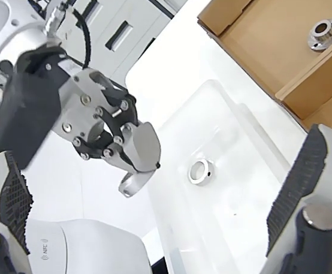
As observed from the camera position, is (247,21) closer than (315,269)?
No

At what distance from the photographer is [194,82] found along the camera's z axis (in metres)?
0.66

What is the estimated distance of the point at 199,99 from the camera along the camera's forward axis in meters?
0.48

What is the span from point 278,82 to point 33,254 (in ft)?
1.61

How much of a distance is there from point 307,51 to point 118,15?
0.80 meters

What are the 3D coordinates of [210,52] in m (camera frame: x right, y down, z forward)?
(0.093, -0.190, 0.651)

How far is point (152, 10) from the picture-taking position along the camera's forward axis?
3.607 ft

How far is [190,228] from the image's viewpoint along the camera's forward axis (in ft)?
1.65

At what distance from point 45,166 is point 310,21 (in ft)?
11.40

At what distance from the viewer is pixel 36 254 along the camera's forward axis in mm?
460

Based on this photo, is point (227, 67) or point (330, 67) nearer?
point (330, 67)

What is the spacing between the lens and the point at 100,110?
27.3 centimetres

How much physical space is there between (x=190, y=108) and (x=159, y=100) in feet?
0.92

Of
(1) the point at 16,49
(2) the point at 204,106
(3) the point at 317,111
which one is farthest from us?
(2) the point at 204,106

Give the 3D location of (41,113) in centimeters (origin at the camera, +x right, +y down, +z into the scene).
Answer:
(-8.3, -1.5, 18.6)

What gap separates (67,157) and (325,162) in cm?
317.3

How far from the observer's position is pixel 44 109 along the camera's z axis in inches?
7.37

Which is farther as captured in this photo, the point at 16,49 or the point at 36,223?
the point at 36,223

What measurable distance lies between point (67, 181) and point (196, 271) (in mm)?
2600

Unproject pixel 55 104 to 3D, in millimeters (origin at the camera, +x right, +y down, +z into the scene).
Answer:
(-78, -21, 194)

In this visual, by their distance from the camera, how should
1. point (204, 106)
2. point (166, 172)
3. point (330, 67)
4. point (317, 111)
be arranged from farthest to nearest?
1. point (166, 172)
2. point (204, 106)
3. point (317, 111)
4. point (330, 67)

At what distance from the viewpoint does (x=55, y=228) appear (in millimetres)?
532

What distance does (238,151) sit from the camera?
49.2 centimetres
